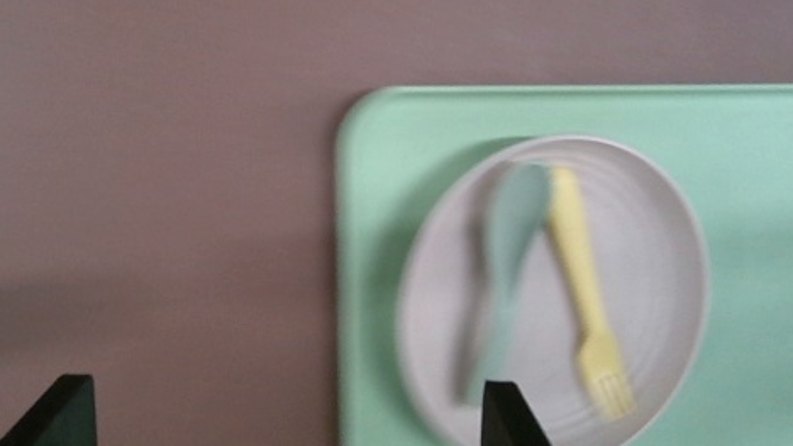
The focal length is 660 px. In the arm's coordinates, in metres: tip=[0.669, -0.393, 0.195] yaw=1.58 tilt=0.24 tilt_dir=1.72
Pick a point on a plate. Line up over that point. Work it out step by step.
Plate: at (643, 224)
Going straight down, the gripper lands at: (226, 269)
Gap right in the picture: about 0.252 m
Gap up in the picture: about 0.011 m
Picture right, in the arm's axes = (cos(yaw), sin(yaw)) = (cos(1.58), sin(1.58)) = (-0.009, 1.000)
Picture up, in the arm's axes = (-sin(yaw), cos(yaw)) = (-1.000, -0.009)
Move = gap right * picture right + gap up * picture up = 0.252 * (-0.009, 1.000) + 0.011 * (-1.000, -0.009) = (-0.013, 0.252) m
New position = tip + move = (0.669, -0.393) + (-0.013, 0.252) = (0.656, -0.141) m
Distance to move = sqrt((-0.013)^2 + 0.252^2) = 0.252 m
Lined up already (within 0.02 m)? 0.252 >= 0.02, so no
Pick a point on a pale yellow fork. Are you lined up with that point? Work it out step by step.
Pale yellow fork: at (602, 368)
Going straight down, the gripper lands at: (226, 269)
Gap right in the picture: about 0.221 m
Gap up in the picture: about -0.075 m
Picture right, in the arm's axes = (cos(yaw), sin(yaw)) = (cos(1.58), sin(1.58)) = (-0.009, 1.000)
Picture up, in the arm's axes = (-sin(yaw), cos(yaw)) = (-1.000, -0.009)
Move = gap right * picture right + gap up * picture up = 0.221 * (-0.009, 1.000) + (-0.075) * (-1.000, -0.009) = (0.073, 0.222) m
New position = tip + move = (0.669, -0.393) + (0.073, 0.222) = (0.742, -0.171) m
Distance to move = sqrt(0.073^2 + 0.222^2) = 0.234 m
Lined up (within 0.02 m)? 0.234 >= 0.02, so no
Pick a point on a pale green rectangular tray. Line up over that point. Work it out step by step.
Pale green rectangular tray: at (768, 160)
Going straight down, the gripper lands at: (226, 269)
Gap right in the picture: about 0.353 m
Gap up in the picture: about 0.047 m
Picture right, in the arm's axes = (cos(yaw), sin(yaw)) = (cos(1.58), sin(1.58)) = (-0.009, 1.000)
Picture up, in the arm's axes = (-sin(yaw), cos(yaw)) = (-1.000, -0.009)
Move = gap right * picture right + gap up * picture up = 0.353 * (-0.009, 1.000) + 0.047 * (-1.000, -0.009) = (-0.050, 0.353) m
New position = tip + move = (0.669, -0.393) + (-0.050, 0.353) = (0.619, -0.040) m
Distance to move = sqrt((-0.050)^2 + 0.353^2) = 0.357 m
Lined up already (within 0.02 m)? 0.357 >= 0.02, so no
